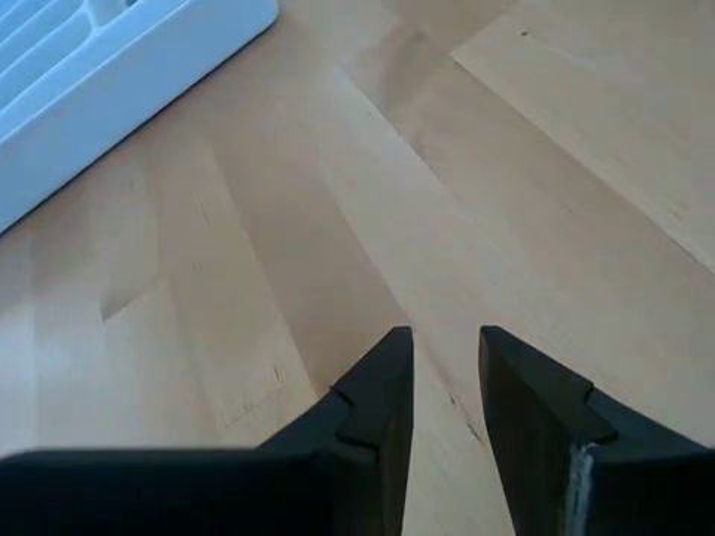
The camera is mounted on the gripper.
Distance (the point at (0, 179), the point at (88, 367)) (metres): 0.162
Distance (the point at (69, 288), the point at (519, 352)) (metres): 0.294
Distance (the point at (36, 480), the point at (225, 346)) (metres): 0.198
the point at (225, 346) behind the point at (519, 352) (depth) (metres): 0.143
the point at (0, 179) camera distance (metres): 0.339
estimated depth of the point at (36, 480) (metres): 0.036
